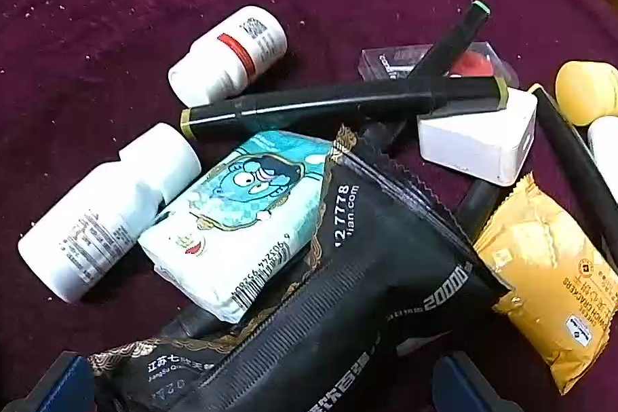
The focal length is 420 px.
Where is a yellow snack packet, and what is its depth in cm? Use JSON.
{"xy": [549, 271], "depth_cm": 13.5}
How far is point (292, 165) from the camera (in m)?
0.153
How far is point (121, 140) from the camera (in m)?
0.197
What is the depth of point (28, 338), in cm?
15.8
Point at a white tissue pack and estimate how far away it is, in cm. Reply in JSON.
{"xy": [244, 223], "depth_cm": 14.5}
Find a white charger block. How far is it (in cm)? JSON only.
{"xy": [477, 140], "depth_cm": 15.1}
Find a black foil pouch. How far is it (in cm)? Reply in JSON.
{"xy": [312, 351], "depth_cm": 10.8}
